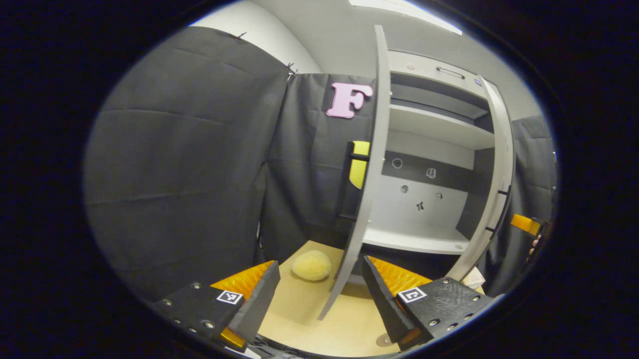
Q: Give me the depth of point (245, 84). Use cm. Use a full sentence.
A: The distance between the camera and point (245, 84) comes out to 65.9 cm.
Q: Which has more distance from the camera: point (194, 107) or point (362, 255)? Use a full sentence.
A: Ranking point (362, 255) and point (194, 107) by depth, the farther comes out as point (362, 255).
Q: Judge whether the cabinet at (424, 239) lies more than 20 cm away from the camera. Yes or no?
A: Yes.
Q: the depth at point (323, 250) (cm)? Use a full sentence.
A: As far as I can tell, point (323, 250) is 88.5 cm from the camera.
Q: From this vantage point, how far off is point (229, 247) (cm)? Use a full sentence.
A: The camera is separated from point (229, 247) by 74.4 cm.
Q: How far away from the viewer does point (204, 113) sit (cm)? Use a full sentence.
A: Relative to the camera, point (204, 113) sits at a depth of 51.1 cm.
